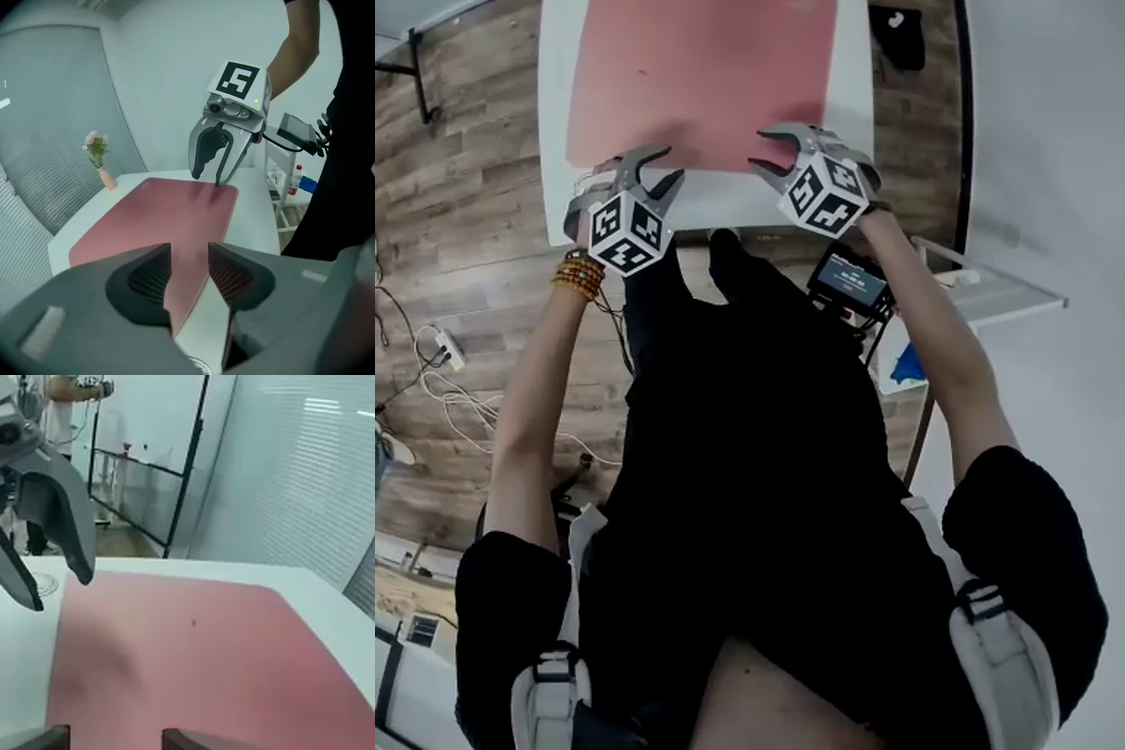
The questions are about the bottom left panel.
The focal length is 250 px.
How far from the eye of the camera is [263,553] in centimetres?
134.4

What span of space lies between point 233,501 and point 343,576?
81.1cm

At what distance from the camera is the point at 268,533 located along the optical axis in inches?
52.20

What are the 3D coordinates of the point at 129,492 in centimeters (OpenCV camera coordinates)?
(-57.4, -73.4, 257.8)

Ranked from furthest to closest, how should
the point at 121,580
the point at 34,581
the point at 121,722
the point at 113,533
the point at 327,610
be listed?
the point at 113,533, the point at 327,610, the point at 121,580, the point at 121,722, the point at 34,581

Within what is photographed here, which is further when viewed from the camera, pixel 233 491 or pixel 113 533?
pixel 113 533

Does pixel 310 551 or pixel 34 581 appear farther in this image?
pixel 310 551

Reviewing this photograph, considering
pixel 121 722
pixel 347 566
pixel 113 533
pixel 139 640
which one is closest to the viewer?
pixel 121 722

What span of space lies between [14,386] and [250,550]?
1.378 meters

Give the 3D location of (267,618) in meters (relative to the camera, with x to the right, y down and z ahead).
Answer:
(0.138, 0.092, 0.432)

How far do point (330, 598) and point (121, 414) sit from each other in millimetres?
1968

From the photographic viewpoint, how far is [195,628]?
35.0 cm

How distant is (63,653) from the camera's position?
240mm

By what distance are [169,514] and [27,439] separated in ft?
5.816

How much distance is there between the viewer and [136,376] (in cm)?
167.4

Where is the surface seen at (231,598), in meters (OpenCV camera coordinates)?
(0.080, 0.063, 0.458)

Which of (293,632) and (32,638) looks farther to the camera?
(293,632)

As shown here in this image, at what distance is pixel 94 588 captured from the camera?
14.54 inches

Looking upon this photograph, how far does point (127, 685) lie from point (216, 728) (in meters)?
0.100

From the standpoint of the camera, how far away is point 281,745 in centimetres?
21.9

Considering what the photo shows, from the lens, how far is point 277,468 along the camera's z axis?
4.216ft

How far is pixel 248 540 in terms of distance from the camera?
1.451 m

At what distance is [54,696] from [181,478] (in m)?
1.459
